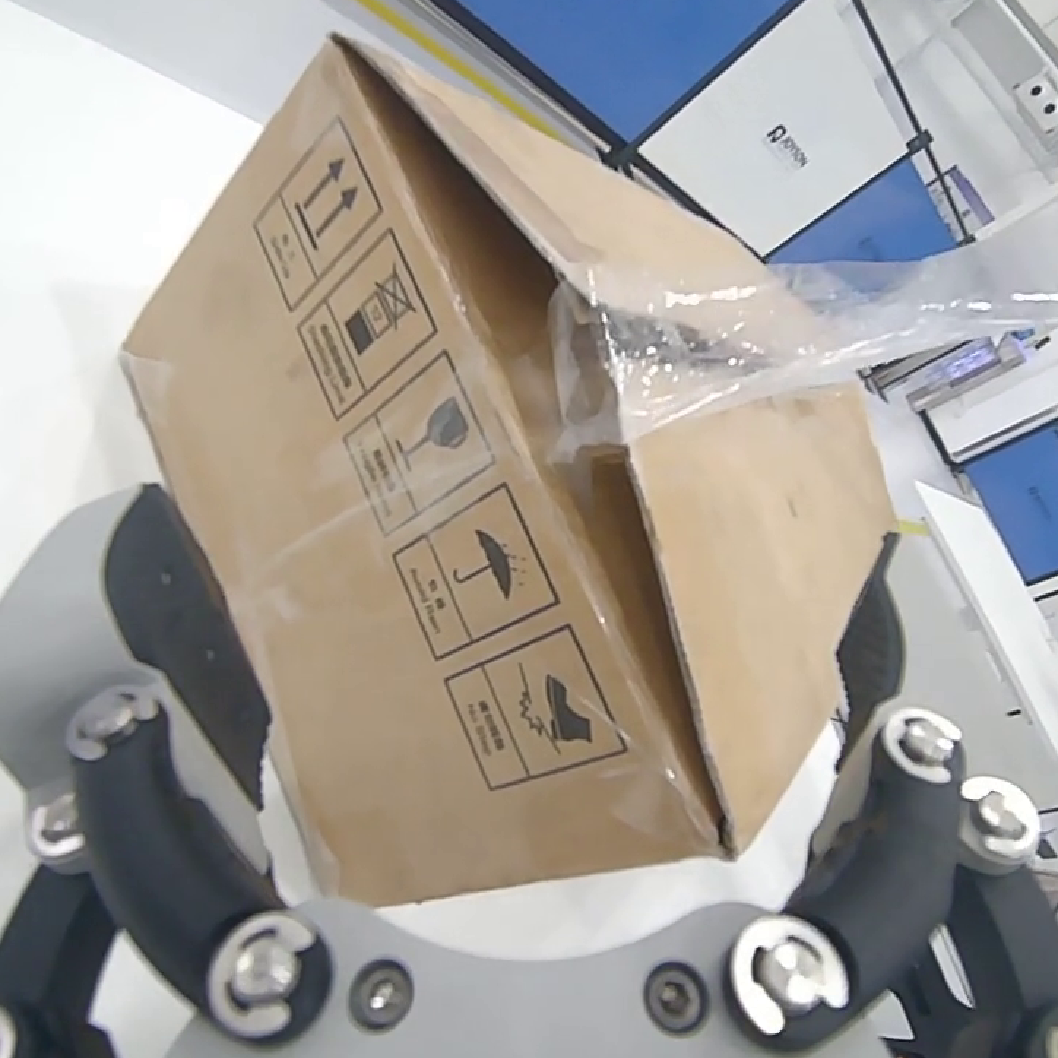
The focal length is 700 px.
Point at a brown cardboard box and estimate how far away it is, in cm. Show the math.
Position in the image: (520, 667)
Opposite edges: (366, 50), (672, 858)
Apparent span = √((672 - 366)² + (858 - 50)²) = 864 px
True span ≈ 21.9 cm
Depth = focal length × true span / apparent span = 700 × 21.9 / 864 = 17.7 cm
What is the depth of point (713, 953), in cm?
6.1
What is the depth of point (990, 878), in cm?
7.5
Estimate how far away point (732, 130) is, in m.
3.065
